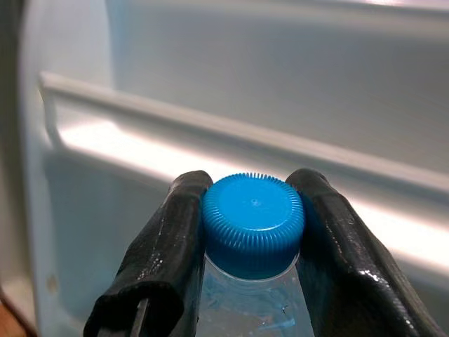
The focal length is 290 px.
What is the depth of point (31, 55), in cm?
20.6
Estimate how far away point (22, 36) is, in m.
0.20
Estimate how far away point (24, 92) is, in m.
0.21
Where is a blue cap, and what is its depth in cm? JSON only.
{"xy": [253, 213], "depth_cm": 7.5}
